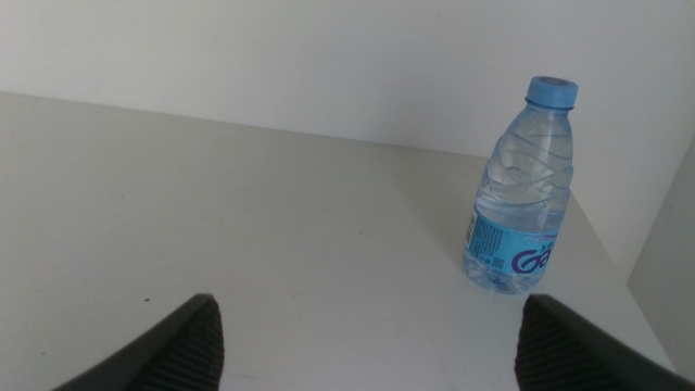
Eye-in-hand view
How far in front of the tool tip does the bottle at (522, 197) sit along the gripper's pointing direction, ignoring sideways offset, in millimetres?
226 mm
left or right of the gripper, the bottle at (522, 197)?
right
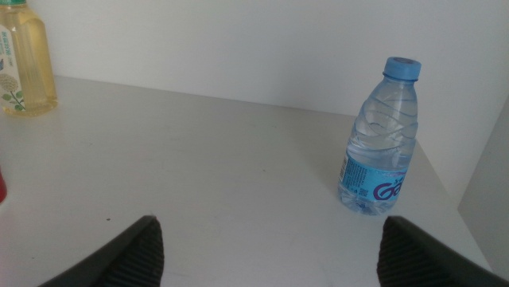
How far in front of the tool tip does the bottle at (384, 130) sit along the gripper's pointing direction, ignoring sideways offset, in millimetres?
229 mm
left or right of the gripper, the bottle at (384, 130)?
right
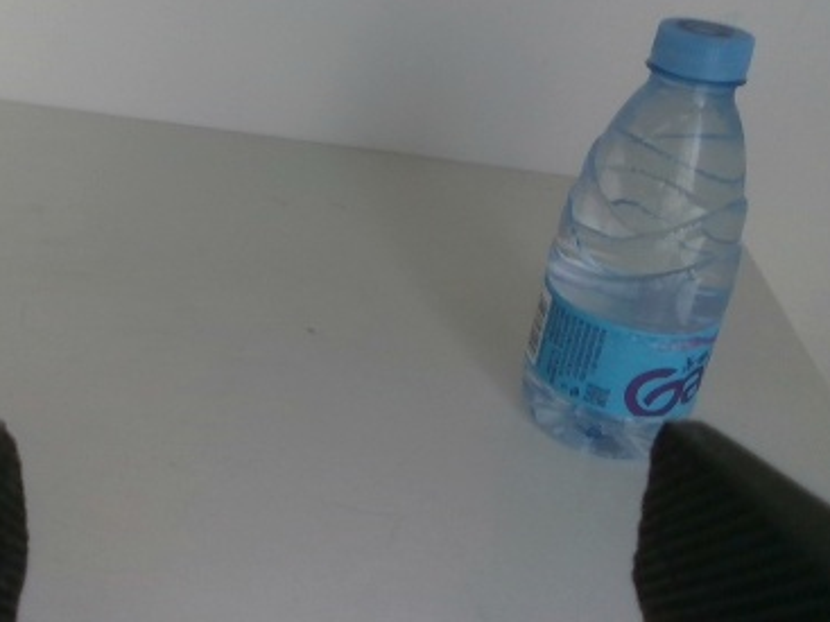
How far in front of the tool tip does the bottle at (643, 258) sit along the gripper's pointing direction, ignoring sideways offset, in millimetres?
226 mm
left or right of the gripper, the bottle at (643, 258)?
right
